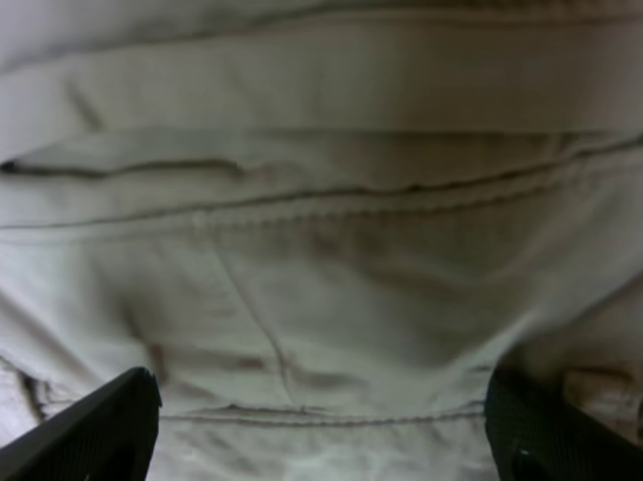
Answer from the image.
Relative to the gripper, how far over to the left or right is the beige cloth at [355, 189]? Right 6 mm
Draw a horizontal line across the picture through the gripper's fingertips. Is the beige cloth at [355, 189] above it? Yes
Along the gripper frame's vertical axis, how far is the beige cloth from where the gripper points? Up 47 mm
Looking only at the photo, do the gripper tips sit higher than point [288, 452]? Yes
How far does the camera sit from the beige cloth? 73 mm
